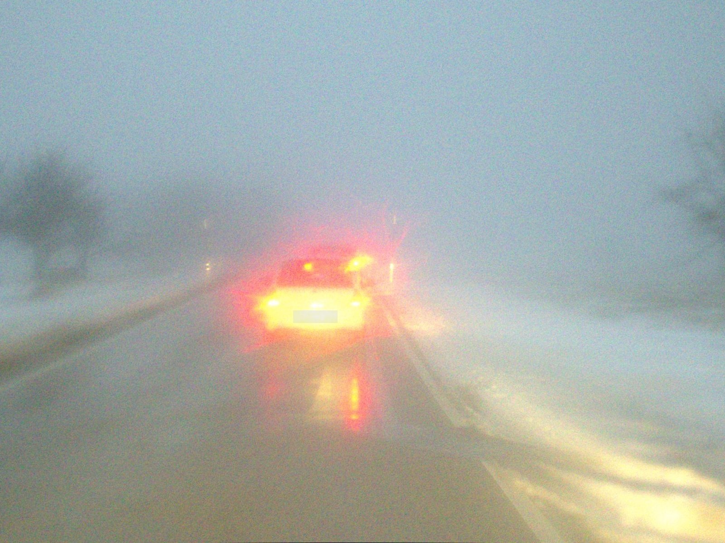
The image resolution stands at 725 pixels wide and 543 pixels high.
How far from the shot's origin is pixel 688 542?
7978 millimetres

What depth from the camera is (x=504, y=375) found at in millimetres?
18057

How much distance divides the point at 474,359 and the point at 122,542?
14023mm

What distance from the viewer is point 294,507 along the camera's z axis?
904 centimetres

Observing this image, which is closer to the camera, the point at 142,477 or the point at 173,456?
the point at 142,477

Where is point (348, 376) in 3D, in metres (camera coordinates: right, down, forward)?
(-0.21, 1.60, 23.73)

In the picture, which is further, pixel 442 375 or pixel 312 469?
pixel 442 375

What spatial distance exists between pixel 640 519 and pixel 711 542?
2.53 ft

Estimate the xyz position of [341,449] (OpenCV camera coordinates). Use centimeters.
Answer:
(-16, 134, 1177)

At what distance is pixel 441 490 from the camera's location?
9721 millimetres

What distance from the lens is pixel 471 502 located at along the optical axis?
9.34 meters

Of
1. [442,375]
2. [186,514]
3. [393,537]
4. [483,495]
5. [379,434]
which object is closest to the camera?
[393,537]

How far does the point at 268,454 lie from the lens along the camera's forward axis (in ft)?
37.4

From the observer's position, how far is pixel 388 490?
31.9 feet

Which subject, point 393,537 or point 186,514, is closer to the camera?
point 393,537

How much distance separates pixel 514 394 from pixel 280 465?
585 centimetres

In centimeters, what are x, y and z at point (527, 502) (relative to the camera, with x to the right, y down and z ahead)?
(99, 138, 936)

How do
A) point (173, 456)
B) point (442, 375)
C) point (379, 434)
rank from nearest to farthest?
point (173, 456)
point (379, 434)
point (442, 375)

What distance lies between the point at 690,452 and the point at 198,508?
3.93 metres

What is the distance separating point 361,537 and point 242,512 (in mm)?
1016

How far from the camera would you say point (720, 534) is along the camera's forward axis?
8.27 meters

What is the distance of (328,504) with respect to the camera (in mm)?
9249

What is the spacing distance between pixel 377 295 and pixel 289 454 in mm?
12469
